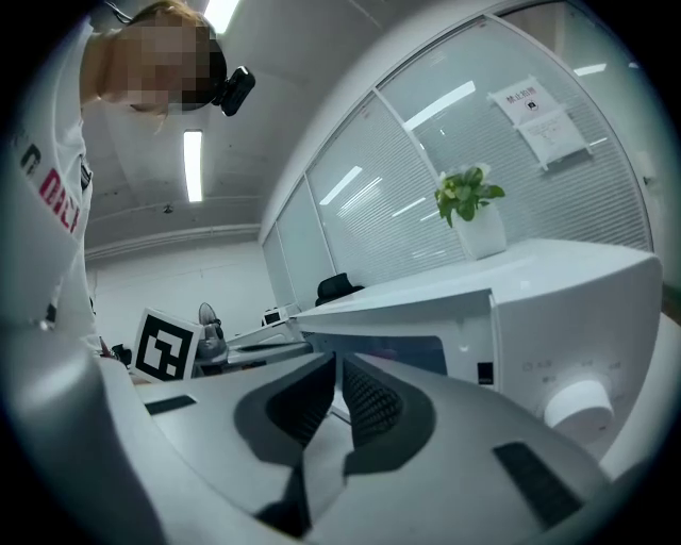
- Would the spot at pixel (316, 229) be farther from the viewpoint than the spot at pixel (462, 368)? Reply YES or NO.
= YES.
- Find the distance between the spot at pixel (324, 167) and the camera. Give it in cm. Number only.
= 134
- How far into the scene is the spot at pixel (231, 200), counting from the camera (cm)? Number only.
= 252
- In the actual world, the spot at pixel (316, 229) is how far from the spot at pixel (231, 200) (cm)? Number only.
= 226
